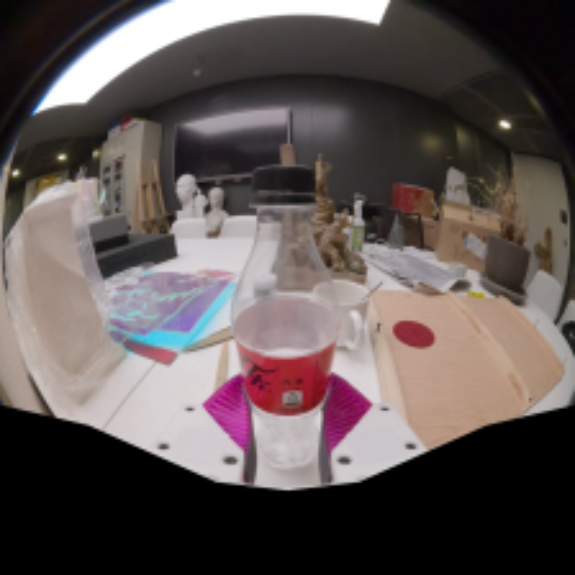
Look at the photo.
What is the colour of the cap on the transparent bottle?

The cap of the bottle is black.

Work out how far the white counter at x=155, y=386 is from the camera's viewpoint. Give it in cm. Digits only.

25.0

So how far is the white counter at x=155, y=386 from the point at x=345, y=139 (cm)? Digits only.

271.3

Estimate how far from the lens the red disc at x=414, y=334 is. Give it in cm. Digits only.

36.7

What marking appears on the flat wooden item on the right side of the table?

A solid red circle

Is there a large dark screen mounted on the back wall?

Yes, there is.

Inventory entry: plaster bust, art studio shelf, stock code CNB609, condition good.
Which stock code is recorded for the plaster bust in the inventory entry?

The recorded stock code is CNB609.

